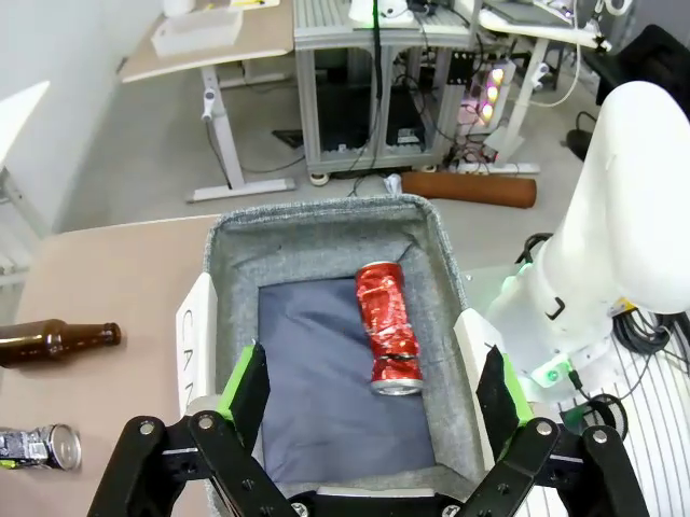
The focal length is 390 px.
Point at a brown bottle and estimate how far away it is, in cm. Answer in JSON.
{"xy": [54, 340], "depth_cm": 34.7}
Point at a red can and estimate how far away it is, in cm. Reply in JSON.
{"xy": [388, 326], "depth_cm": 36.2}
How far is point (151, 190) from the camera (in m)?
1.76
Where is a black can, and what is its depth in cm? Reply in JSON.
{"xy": [38, 444], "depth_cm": 28.1}
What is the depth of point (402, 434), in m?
0.34
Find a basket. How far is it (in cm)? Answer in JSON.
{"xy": [325, 221], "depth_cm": 38.5}
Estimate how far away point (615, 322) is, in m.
0.55
